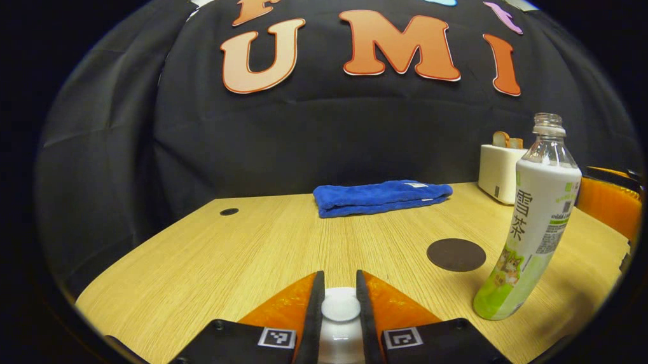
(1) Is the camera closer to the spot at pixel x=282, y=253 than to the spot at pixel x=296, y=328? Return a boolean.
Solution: false
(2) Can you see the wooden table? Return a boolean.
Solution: true
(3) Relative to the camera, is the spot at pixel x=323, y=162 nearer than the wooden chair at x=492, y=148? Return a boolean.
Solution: I can't find the wooden chair in this picture.
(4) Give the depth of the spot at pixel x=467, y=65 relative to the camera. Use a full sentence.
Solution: In this image, the depth of the spot at pixel x=467, y=65 is roughly 0.432 m.
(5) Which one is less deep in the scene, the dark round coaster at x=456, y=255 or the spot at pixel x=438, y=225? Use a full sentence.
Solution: Of the dark round coaster at x=456, y=255 and the spot at pixel x=438, y=225, the one in front from the camera's view is the dark round coaster at x=456, y=255.
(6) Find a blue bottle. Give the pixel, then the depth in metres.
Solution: I can't see the blue bottle here.
